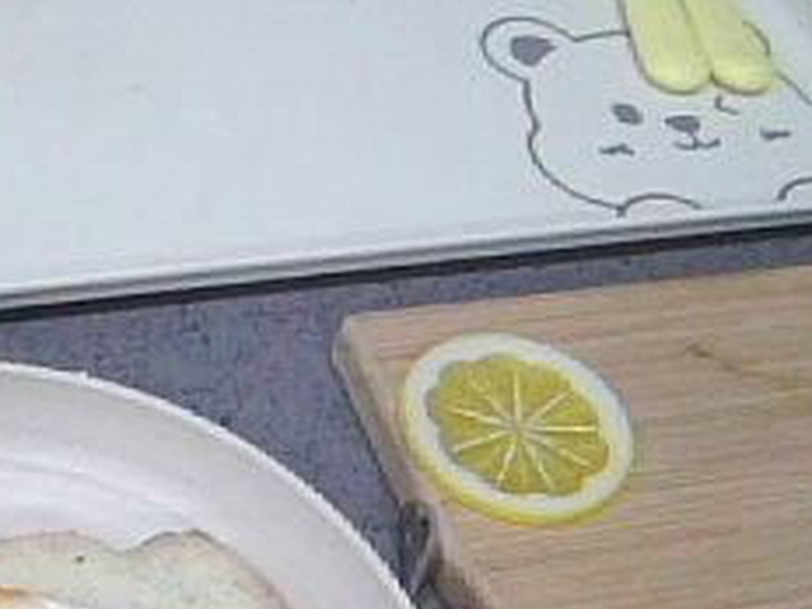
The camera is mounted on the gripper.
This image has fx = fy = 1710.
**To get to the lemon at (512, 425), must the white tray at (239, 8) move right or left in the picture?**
Right

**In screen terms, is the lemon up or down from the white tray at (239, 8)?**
Down

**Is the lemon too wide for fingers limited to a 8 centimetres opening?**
No

